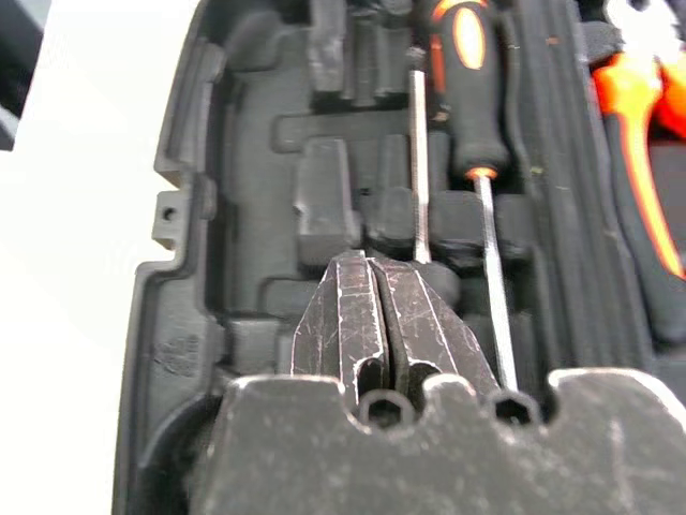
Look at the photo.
Estimate depth: the screwdriver shaft near (419,161).
[1] 34 mm [2] 16 mm [3] 147 mm [4] 71 mm

[3]

How far is point (314,65) from me, looking through this camera?
[1] 82 mm [2] 165 mm [3] 330 mm

[2]

Say the depth of point (167,408).
[1] 130 mm [2] 234 mm

[1]

Point (228,306) — depth?
[1] 151 mm [2] 310 mm

[1]

what depth is point (205,407) at
[1] 133 mm [2] 290 mm [3] 633 mm

[1]

What distance is point (122,382) from the camera at?
[1] 130 mm [2] 702 mm [3] 400 mm [4] 228 mm

[1]

camera to point (188,142) distance pls
[1] 279 mm [2] 503 mm [3] 908 mm [4] 154 mm

[4]

How far does point (399,204) lie from the point of view of this shot?
[1] 283 mm [2] 143 mm

[2]

